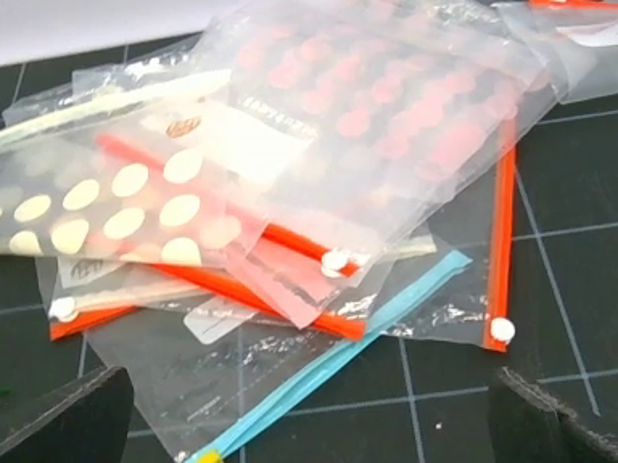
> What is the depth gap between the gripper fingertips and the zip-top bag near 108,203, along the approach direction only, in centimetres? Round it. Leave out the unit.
27
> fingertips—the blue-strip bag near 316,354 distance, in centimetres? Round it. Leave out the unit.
25
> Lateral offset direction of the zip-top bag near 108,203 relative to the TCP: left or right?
left
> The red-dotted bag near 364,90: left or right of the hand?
right
